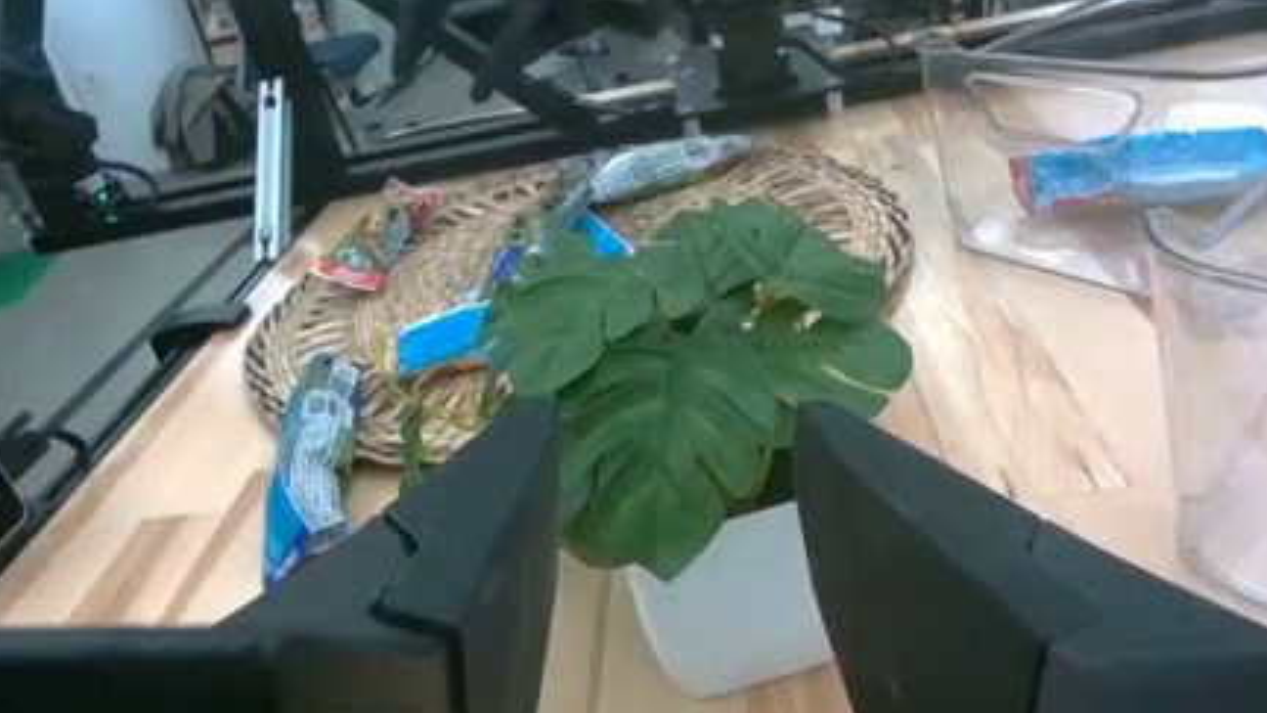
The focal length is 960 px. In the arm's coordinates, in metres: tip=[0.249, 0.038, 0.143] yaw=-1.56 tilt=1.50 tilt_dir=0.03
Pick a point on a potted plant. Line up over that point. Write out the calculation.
Potted plant: pixel (687, 335)
Where the gripper would land: below the picture
Gap right in the picture ~ 0.003 m
Gap up in the picture ~ 0.098 m
Picture right, in the arm's axes = (cos(yaw), sin(yaw)) = (cos(-1.56), sin(-1.56)) = (0.011, -1.000)
Picture up, in the arm's axes = (-sin(yaw), cos(yaw)) = (1.000, 0.011)
Move = gap right * picture right + gap up * picture up = 0.003 * (0.011, -1.000) + 0.098 * (1.000, 0.011) = (0.098, -0.002) m
Target = tip + move = (0.249, 0.038) + (0.098, -0.002) = (0.347, 0.036) m
Length of the move = sqrt(0.098**2 + (-0.002)**2) = 0.098 m
Lined up before moving (within 0.02 m)? 0.098 >= 0.02, so no
